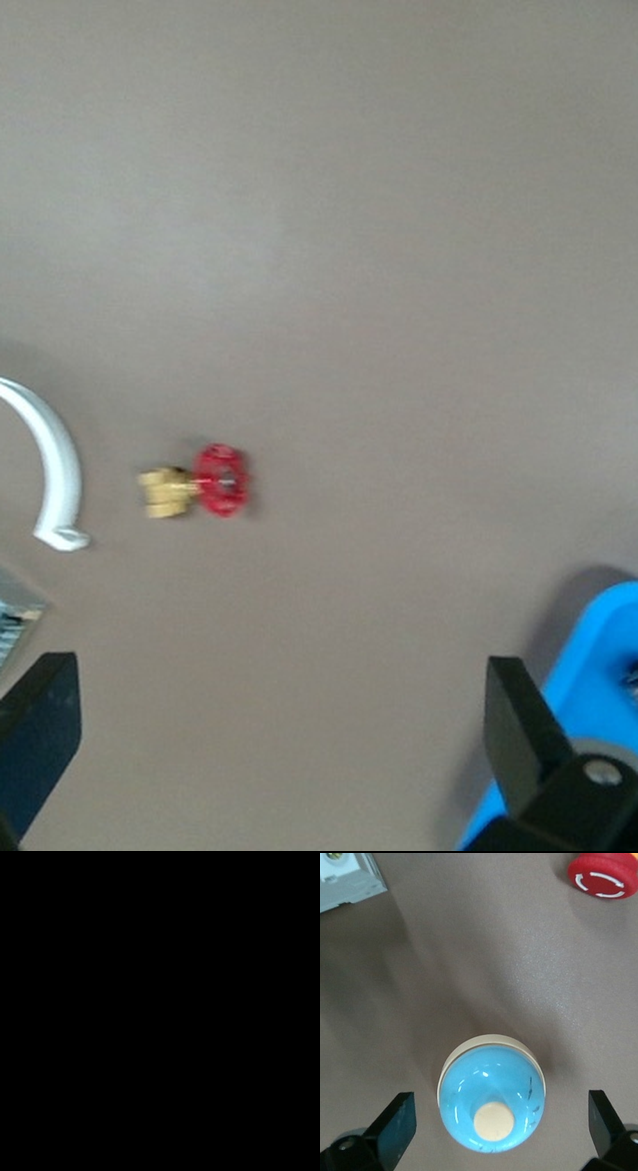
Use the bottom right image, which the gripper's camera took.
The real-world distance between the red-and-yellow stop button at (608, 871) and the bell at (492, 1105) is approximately 0.126 m.
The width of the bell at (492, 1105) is 0.058 m.
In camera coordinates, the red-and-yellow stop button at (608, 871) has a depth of 0.142 m.
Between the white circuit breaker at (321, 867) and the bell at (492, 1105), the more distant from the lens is the bell.
